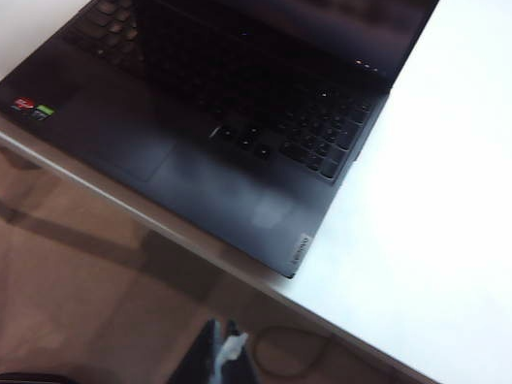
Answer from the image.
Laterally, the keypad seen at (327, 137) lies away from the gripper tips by 7.1 centimetres right.
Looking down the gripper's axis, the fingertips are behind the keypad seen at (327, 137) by 33.1 centimetres.
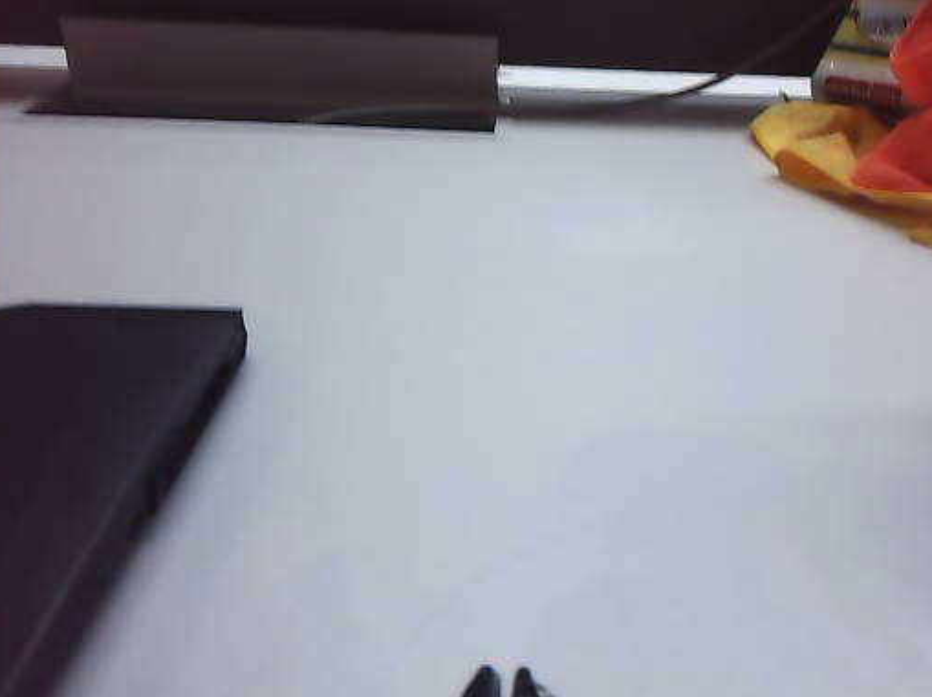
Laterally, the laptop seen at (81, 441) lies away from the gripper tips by 17.1 centimetres left.
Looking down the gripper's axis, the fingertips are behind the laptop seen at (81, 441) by 17.0 centimetres.
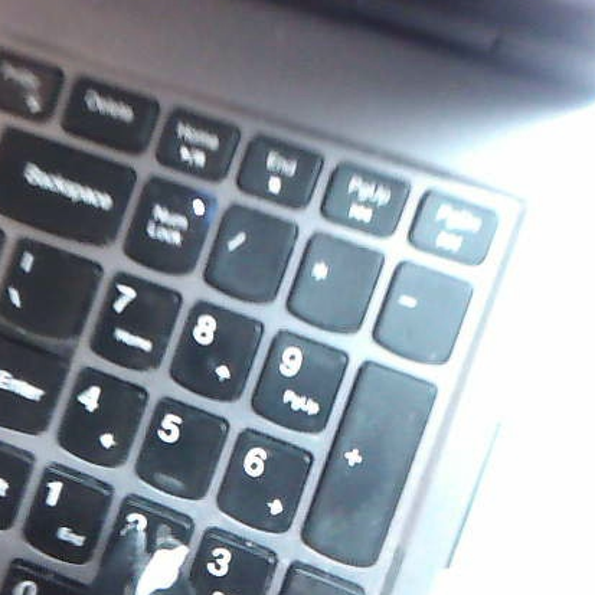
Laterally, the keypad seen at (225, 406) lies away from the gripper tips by 1.2 centimetres right.
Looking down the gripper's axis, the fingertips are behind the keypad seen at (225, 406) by 2.5 centimetres.
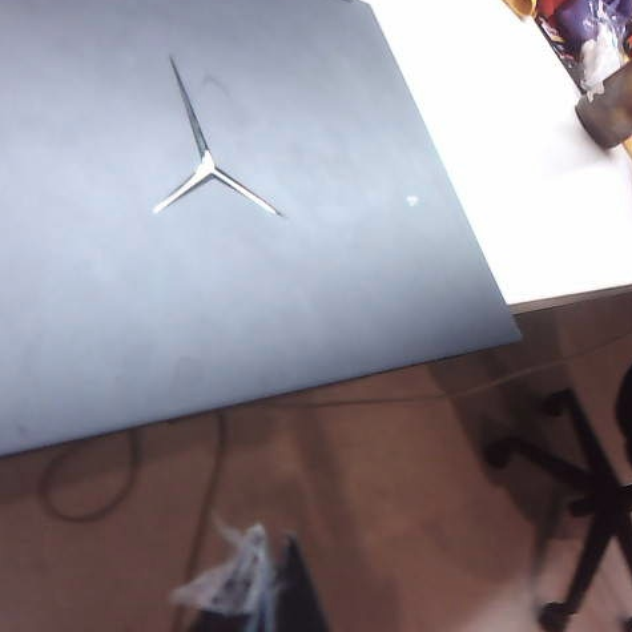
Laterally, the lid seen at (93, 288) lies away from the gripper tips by 6.6 centimetres left.
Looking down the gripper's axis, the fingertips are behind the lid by 10.6 centimetres.
